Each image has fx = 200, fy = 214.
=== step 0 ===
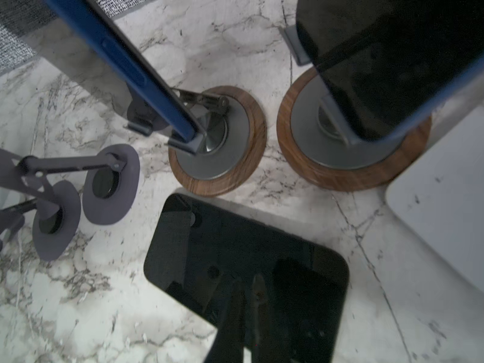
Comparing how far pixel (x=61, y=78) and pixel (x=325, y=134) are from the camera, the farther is pixel (x=61, y=78).
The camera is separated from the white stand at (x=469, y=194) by 10.6 centimetres.
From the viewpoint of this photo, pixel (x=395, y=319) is 11.4 centimetres away.
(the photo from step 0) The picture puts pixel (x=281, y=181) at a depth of 15.1 centimetres.
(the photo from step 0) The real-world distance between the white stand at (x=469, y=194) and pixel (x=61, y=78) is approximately 46.8 centimetres.
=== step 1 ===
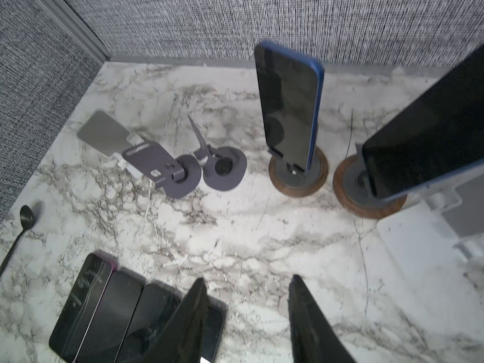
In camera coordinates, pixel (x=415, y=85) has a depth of 32.4 centimetres.
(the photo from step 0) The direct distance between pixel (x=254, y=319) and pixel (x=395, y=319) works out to 9.4 centimetres.
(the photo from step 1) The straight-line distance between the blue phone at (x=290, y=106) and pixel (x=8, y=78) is 72.5 centimetres.
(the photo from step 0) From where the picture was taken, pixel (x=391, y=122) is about 6.3 centimetres away.
